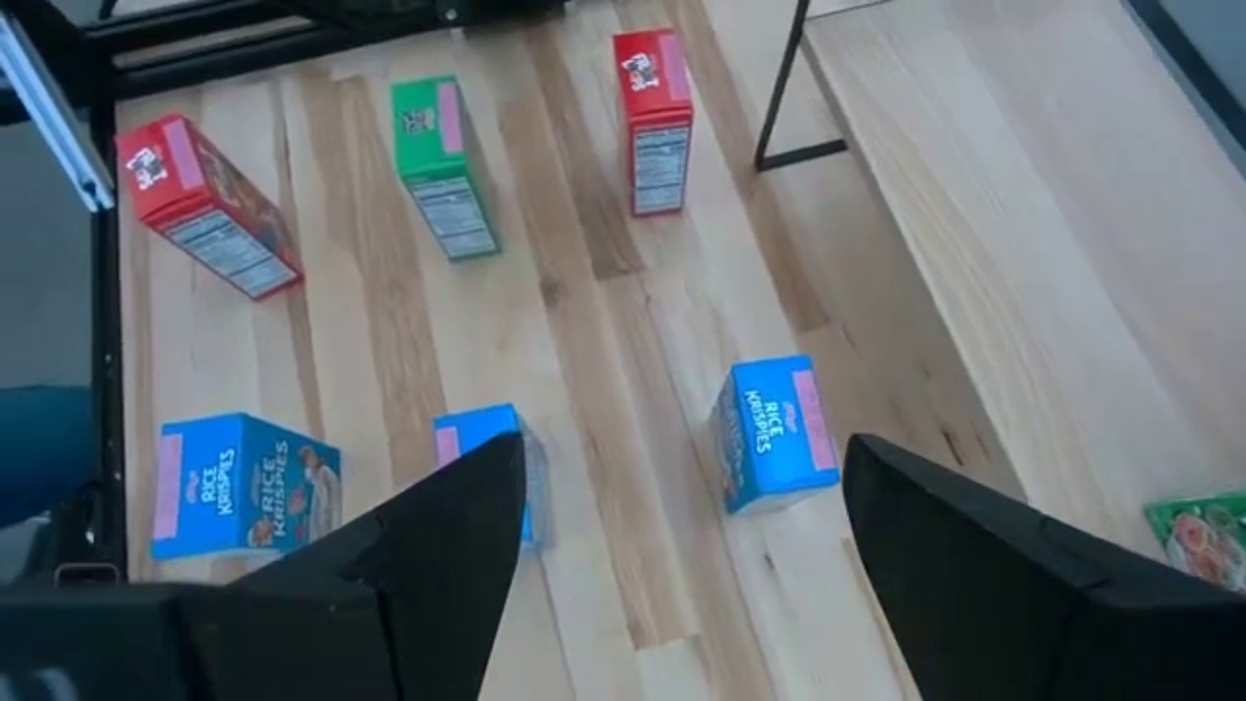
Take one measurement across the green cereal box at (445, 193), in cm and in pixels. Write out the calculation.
Real size ≈ 13.2 cm
Opposite edges: (423, 81), (458, 258)
Size in the image = √((458 − 423)² + (258 − 81)²) = 180 px
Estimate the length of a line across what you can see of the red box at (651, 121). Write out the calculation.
Real size ≈ 4.3 cm
Opposite edges: (625, 124), (691, 118)
Size in the image = √((691 − 625)² + (124 − 118)²) = 66 px
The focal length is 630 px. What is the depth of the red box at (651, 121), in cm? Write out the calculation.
Distance from the camera = focal length × real size / size in the image = 630 × 4.3 / 66 = 41.0 cm
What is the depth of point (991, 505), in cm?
7.7
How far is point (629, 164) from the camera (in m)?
0.45
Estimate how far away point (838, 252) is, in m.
0.50
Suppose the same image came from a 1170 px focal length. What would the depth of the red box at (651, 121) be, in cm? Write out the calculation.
Distance from the camera = focal length × real size / size in the image = 1170 × 4.3 / 66 = 76.2 cm
